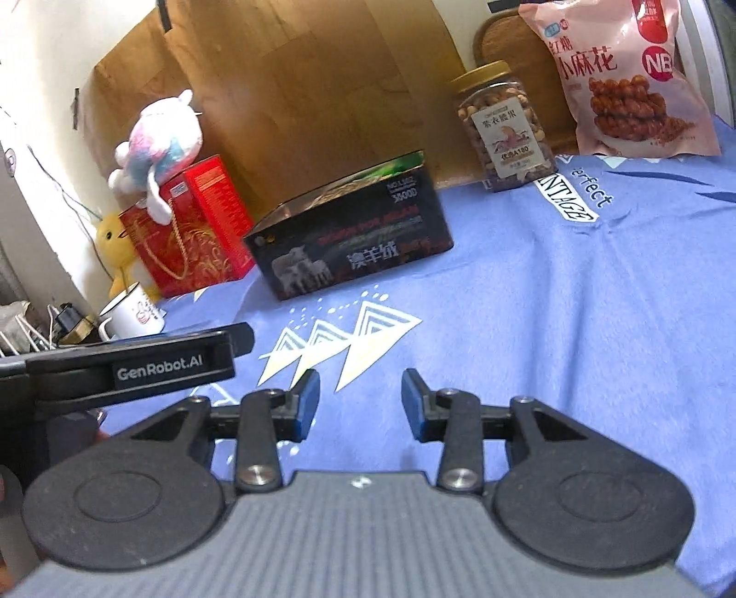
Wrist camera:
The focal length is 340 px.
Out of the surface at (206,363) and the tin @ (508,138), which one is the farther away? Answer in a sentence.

That would be the tin @ (508,138).

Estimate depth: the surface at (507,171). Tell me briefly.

Estimated at 14.5 inches.

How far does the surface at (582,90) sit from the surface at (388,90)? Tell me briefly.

About 10.6 inches.

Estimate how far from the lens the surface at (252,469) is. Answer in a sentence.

I'd estimate 2.3 inches.

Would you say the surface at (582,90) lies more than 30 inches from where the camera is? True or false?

false

